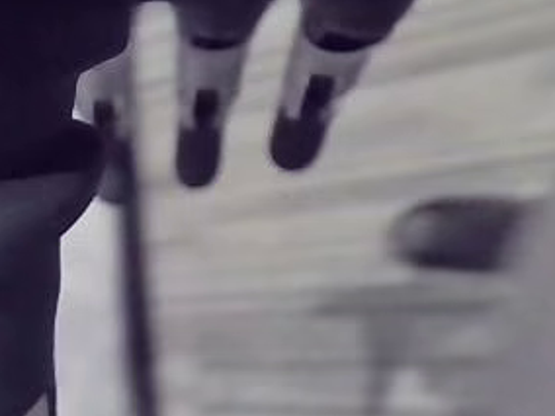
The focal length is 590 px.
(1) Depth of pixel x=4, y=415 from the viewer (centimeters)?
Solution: 6.2 centimeters
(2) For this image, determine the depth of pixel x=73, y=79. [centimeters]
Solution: 5.9 centimeters
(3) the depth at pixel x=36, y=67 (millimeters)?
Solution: 51 millimeters
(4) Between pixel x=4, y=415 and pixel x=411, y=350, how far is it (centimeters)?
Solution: 62.6 centimeters
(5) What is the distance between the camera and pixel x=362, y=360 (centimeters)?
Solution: 64.6 centimeters
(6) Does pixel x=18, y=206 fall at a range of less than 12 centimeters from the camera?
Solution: yes
